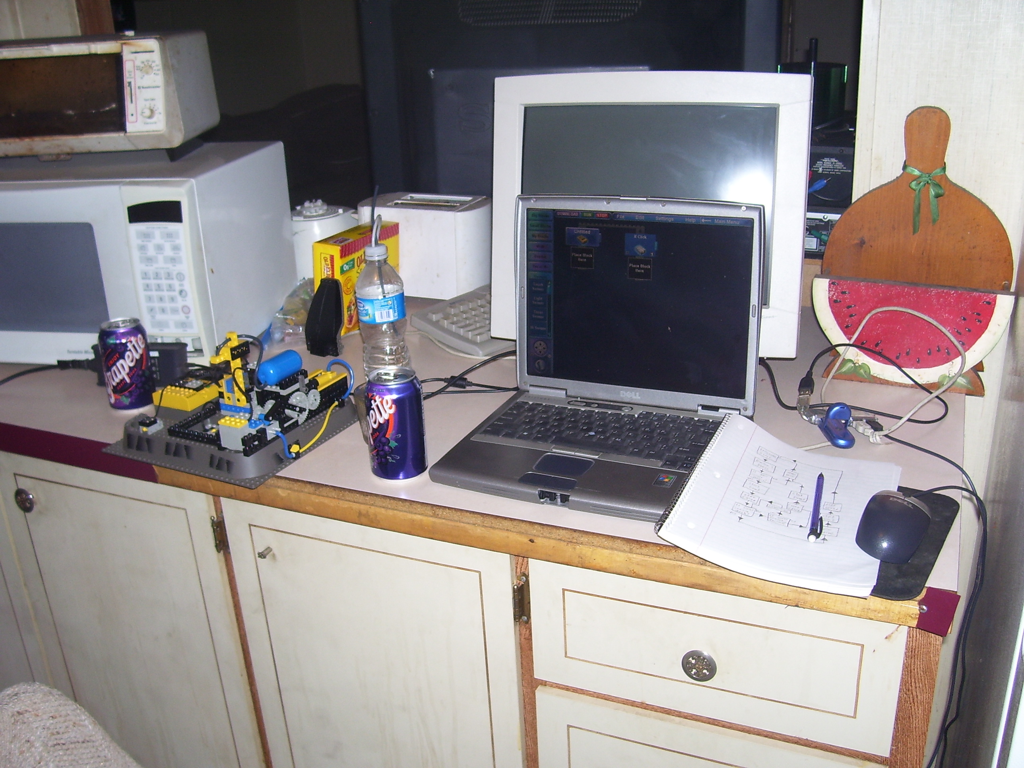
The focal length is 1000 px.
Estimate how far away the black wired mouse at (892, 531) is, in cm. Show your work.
Edges: (913, 497), (881, 561)
Actual size ~ 6.8 cm
Size in the image = sqrt((913 - 881)**2 + (561 - 497)**2) = 72 px
Depth = focal length * actual size / size in the image = 1000 * 6.8 / 72 = 94.4 cm
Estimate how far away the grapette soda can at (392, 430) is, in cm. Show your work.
Edges: (390, 366), (399, 480)
Actual size ~ 13.2 cm
Size in the image = sqrt((399 - 390)**2 + (480 - 366)**2) = 114 px
Depth = focal length * actual size / size in the image = 1000 * 13.2 / 114 = 115.8 cm
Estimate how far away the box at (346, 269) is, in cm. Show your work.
Edges: (354, 226), (354, 331)
Actual size ~ 18.2 cm
Size in the image = 331 - 226 = 105 px
Depth = focal length * actual size / size in the image = 1000 * 18.2 / 105 = 173.3 cm
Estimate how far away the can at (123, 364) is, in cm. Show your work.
Edges: (119, 318), (132, 409)
Actual size ~ 12.9 cm
Size in the image = sqrt((132 - 119)**2 + (409 - 318)**2) = 92 px
Depth = focal length * actual size / size in the image = 1000 * 12.9 / 92 = 140.2 cm
